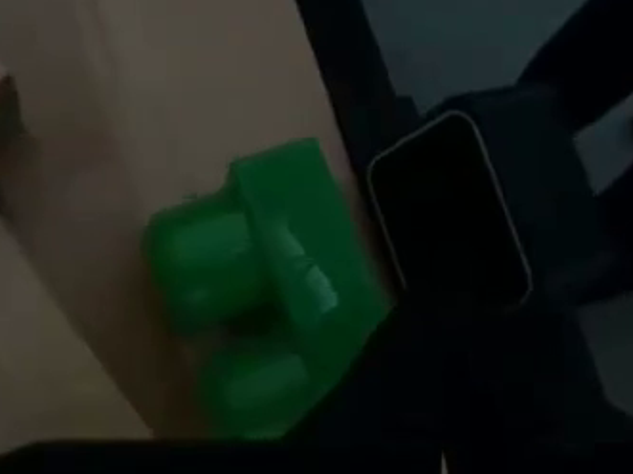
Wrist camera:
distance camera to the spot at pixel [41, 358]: 12.0 cm.
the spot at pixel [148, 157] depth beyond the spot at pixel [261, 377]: 2.5 cm.
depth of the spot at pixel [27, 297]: 12.1 cm.
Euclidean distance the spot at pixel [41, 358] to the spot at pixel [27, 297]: 1.2 cm.
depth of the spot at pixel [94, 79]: 14.6 cm.
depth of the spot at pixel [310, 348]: 11.8 cm.
